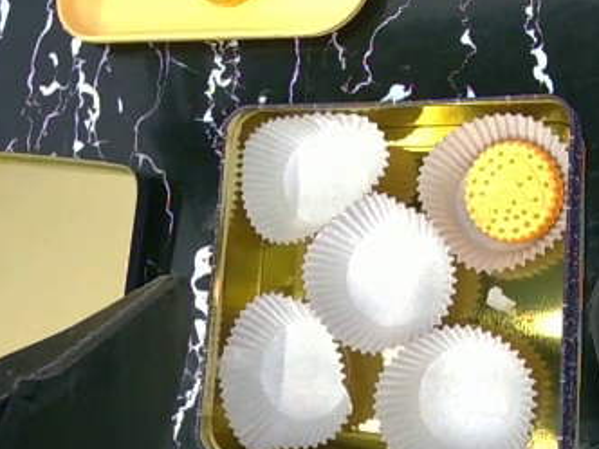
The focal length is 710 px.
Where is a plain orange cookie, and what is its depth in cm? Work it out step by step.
Location: (511, 190)
Endpoints: (514, 141), (514, 242)
Span in pixels = 242 - 141 = 101 px
Real span ≈ 4.7 cm
Distance = focal length × real span / span in pixels = 710 × 4.7 / 101 = 33.0 cm
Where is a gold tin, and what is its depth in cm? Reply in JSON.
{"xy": [26, 235], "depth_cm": 45.1}
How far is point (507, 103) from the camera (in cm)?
31.8
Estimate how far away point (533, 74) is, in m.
0.36
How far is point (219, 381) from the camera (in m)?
0.35
